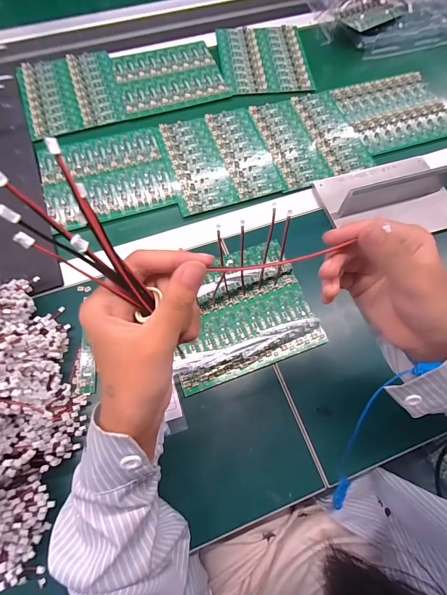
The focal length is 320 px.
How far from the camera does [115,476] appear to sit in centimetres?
20.4

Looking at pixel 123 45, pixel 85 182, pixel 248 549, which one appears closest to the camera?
pixel 248 549

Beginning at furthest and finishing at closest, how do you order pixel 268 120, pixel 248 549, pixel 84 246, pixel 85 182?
1. pixel 268 120
2. pixel 85 182
3. pixel 248 549
4. pixel 84 246

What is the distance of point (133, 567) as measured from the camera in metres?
0.245

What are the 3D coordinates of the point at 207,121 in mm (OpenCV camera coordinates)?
(-28, -310, 555)

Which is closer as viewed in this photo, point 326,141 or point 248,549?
point 248,549

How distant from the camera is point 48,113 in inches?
21.84

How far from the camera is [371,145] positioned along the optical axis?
1.780ft

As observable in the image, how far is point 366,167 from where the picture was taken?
20.47 inches

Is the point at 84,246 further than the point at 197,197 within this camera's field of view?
No

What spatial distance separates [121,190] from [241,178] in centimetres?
19.3

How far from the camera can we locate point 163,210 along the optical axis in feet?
1.619

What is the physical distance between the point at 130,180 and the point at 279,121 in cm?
28.1

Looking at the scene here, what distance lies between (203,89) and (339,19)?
0.309 meters

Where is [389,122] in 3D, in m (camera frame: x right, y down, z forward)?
(0.294, -0.311, 0.559)

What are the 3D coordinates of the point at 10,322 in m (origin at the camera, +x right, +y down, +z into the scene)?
(-0.255, 0.029, 0.378)

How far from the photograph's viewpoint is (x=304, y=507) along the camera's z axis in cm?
47.0

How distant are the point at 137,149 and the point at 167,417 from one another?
42.9cm

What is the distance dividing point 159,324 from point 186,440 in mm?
249

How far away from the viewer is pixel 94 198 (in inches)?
19.31

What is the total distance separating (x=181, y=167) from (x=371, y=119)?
0.350 metres

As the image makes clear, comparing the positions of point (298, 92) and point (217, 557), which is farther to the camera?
point (298, 92)

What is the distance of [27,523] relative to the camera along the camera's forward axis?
31.1 cm
